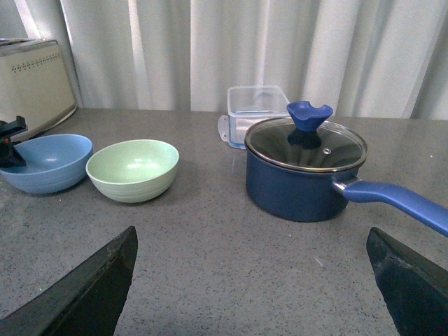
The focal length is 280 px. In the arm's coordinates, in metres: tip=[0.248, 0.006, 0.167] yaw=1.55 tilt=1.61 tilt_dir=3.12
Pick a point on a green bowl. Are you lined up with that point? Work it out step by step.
Green bowl: pixel (131, 171)
Going straight down, the gripper lands: below the image
Error right in the image ≈ -0.170 m
Error up in the image ≈ 0.337 m
Image right, in the arm's axes = (cos(yaw), sin(yaw)) = (cos(1.55), sin(1.55)) = (0.021, 1.000)
Image up, in the arm's axes = (-sin(yaw), cos(yaw)) = (-1.000, 0.021)
Move = error right × image right + error up × image up = -0.170 × (0.021, 1.000) + 0.337 × (-1.000, 0.021) = (-0.341, -0.163) m
Goal = tip + move = (0.248, 0.006) + (-0.341, -0.163) = (-0.093, -0.157) m
Length of the move = √((-0.341)² + (-0.163)²) = 0.378 m
Lined up (within 0.02 m)? 0.378 ≥ 0.02, so no
